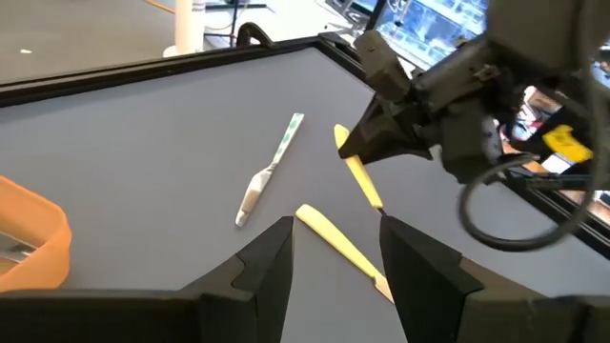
[request] Along the approach axis only, how far from the fingertips to the yellow-handled knife at pixel <310, 215>? No need to be exact.
[reply] 215 millimetres.
[request] Does the orange tray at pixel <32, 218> lie closer than 100 millimetres to the tips of the claw?
[reply] No.
[request] sideways offset the yellow-handled knife at pixel <310, 215> vs gripper
No need to be exact.
[reply] My estimate is 8 millimetres left.
